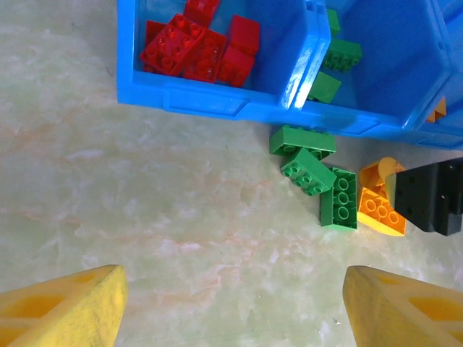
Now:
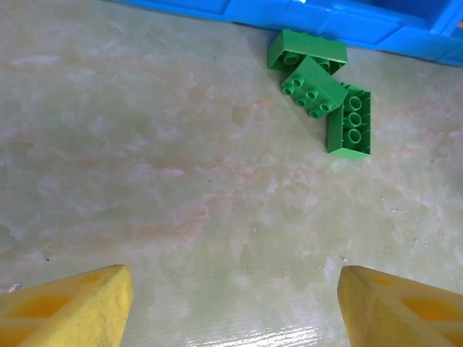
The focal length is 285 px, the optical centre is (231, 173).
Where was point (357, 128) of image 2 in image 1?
[345, 205]
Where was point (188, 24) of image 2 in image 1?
[205, 119]
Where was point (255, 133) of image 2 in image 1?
[260, 210]
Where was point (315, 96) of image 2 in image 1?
[309, 180]
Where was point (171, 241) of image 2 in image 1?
[188, 307]
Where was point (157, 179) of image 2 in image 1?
[178, 253]
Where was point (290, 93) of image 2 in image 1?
[289, 175]
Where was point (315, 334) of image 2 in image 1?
out of view
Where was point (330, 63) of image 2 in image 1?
[322, 151]
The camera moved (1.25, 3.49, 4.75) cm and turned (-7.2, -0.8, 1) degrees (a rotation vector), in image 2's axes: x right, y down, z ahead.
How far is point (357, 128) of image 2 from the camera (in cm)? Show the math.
Match in image 1: (345, 205)
Lens distortion: small
Without the rotation = (345, 205) rotated by (7.2, 0.8, -1) degrees = (349, 167)
Disparity in y = 167 − 128 = 39 px
Pixels from centre = 167 − 173 = -6 px
Depth = (focal length × move down − pixels from centre × move ahead) / disparity = (285 × 3.49 − (-6) × 4.75) / 39 = (994.65 − (-28.5)) / 39 = 1023.15 / 39 = 26.2 cm
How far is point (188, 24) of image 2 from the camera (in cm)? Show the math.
Match in image 1: (205, 119)
Lens distortion: small
Without the rotation = (205, 119) rotated by (7.2, 0.8, -1) degrees = (207, 81)
Disparity in y = 81 − 24 = 57 px
Pixels from centre = 81 − 173 = -92 px
Depth = (focal length × move down − pixels from centre × move ahead) / disparity = (285 × 3.49 − (-92) × 4.75) / 57 = (994.65 − (-437)) / 57 = 1431.65 / 57 = 25.1 cm
